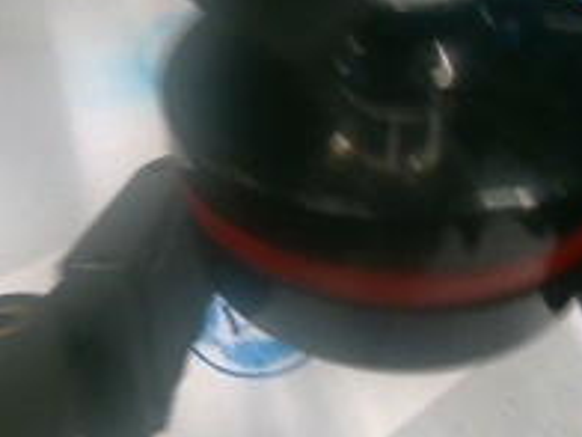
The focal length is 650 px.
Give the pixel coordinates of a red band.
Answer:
[411,274]

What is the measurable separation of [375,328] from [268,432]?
6.8cm

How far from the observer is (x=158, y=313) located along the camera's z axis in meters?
0.077

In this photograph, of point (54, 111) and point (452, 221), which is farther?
point (54, 111)

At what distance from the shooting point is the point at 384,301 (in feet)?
0.277

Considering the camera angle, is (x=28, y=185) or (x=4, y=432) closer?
(x=4, y=432)

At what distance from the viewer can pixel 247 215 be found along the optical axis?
3.36 inches

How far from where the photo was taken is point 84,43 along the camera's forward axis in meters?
0.221

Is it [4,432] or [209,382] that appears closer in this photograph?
[4,432]

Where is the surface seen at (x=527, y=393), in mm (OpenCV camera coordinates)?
(56, 41, 151)

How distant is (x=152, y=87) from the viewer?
20.9cm

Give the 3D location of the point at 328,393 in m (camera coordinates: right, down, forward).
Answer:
(0.009, 0.040, 0.151)

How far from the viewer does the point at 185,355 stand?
0.086 m

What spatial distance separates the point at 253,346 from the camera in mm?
157

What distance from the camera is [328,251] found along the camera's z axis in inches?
3.24

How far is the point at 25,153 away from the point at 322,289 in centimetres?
13.6

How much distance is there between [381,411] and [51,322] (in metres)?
0.097
